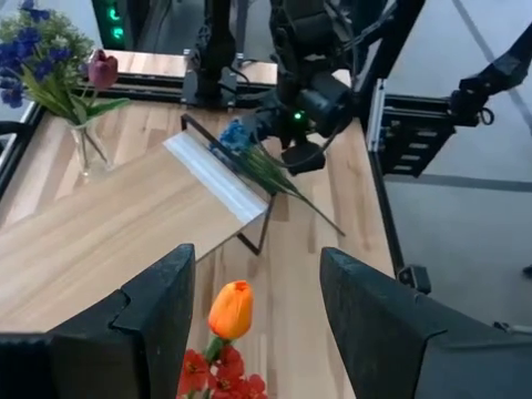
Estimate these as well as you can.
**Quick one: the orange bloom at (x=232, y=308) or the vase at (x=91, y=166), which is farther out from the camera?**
vase

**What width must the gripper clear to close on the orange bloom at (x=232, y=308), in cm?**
3.2

